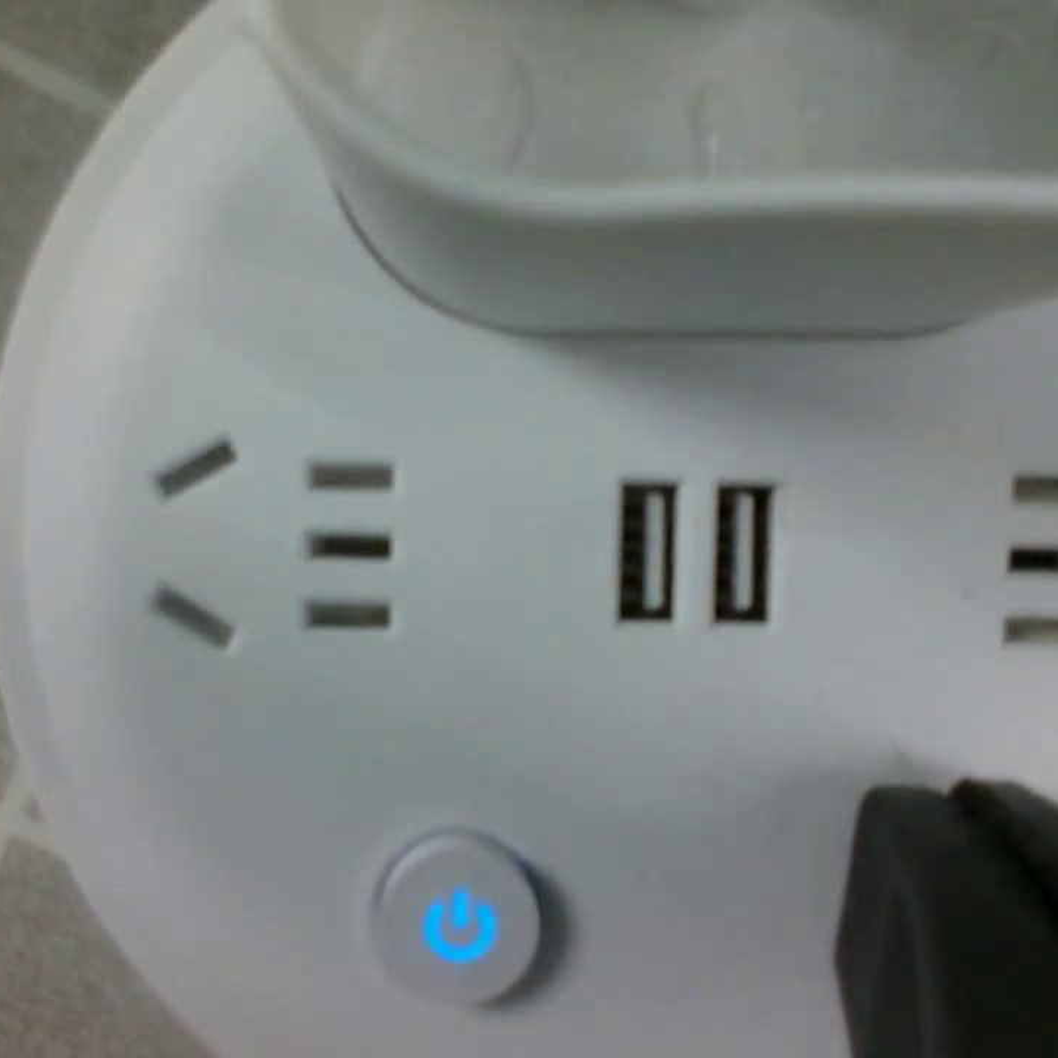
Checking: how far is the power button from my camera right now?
121 millimeters

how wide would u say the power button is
15 millimeters

